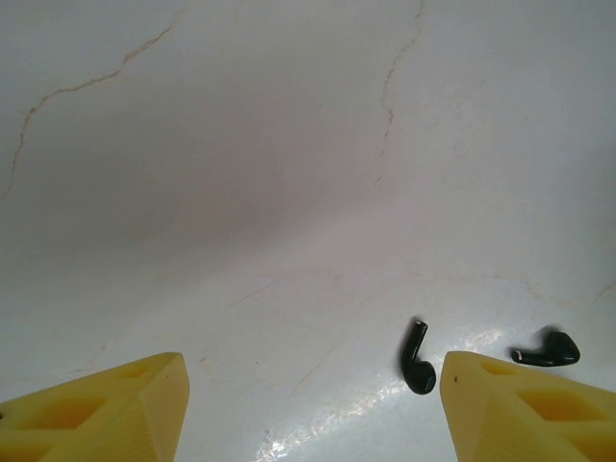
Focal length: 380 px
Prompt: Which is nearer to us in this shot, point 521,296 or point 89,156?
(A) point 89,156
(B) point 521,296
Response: A

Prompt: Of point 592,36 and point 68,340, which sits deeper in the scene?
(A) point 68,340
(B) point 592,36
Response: B

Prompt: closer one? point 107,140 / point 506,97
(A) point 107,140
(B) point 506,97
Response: A

